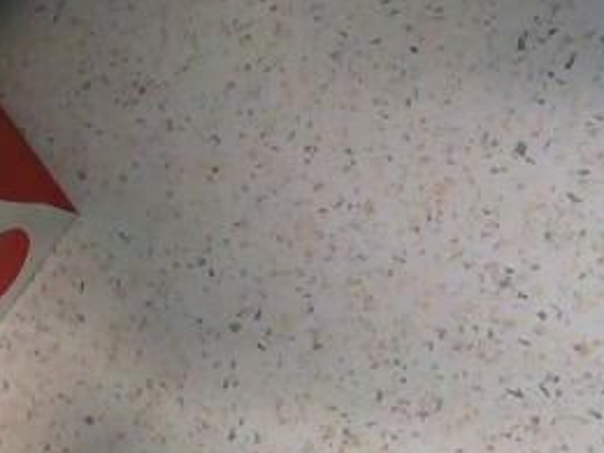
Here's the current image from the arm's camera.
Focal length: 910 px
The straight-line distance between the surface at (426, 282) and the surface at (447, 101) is 5.5 cm.
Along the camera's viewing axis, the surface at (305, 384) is 28.6 cm out.
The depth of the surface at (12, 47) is 38.1 cm.
